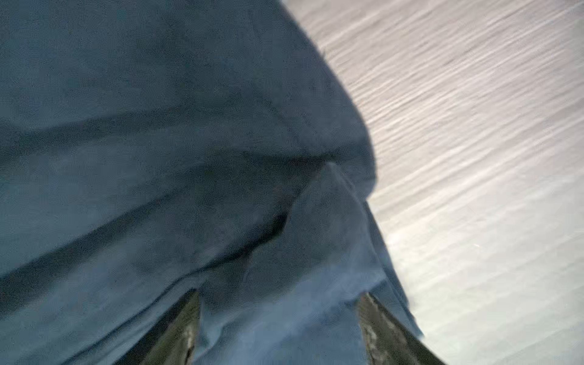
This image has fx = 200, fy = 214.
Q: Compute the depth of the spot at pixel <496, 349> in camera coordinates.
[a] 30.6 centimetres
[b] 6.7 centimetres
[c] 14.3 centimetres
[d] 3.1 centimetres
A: [c]
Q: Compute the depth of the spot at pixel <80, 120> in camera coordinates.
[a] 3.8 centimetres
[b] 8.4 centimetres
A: [b]
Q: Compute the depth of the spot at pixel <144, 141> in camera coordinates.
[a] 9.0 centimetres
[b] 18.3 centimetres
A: [a]
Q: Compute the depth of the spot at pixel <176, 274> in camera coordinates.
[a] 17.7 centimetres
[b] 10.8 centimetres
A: [b]
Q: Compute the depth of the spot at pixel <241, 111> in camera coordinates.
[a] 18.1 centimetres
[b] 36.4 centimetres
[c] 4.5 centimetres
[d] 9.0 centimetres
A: [d]
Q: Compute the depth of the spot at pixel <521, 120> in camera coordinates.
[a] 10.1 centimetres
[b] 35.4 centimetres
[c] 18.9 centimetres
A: [a]
